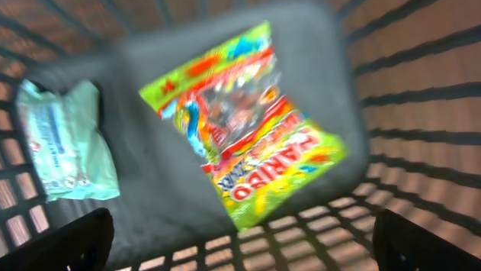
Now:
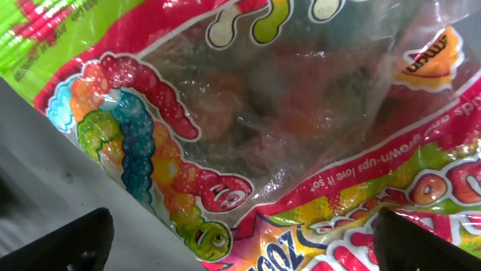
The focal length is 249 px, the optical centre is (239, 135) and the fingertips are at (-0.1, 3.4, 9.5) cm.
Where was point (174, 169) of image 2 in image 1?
[203, 124]
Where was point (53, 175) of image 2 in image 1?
[140, 152]
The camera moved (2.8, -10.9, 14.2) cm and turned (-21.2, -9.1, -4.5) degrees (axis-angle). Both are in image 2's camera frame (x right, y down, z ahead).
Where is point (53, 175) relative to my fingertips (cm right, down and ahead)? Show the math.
In image 1: (140, 152)
Lens distortion: small
Corrected for the turn = (140, 152) rotated by (21.2, 9.1, 4.5) degrees = (183, 52)
Disparity in x = 183 - 53 = 130 px
Pixels from centre = 183 - 239 = -56 px
Depth = (focal length · move right - pixels from centre · move ahead) / disparity = (249 · 2.8 - (-56) · 14.2) / 130 = (697.2 - (-795.2)) / 130 = 1492.4 / 130 = 11.5 cm
Right of the camera = (x - centre x) · depth / focal length = (53 - 239) · 11.5 / 249 = -8.6 cm
Down from the camera = (y - centre y) · depth / focal length = (175 - 135) · 11.5 / 249 = 1.8 cm
From the fingertips = (right, down, depth) - fingertips = (-8.6, 1.8, 11.5) - (-0.1, 3.4, 9.5) = (-8.5, -1.6, 2.0) cm
If I closed now, would that point be between the fingertips? no
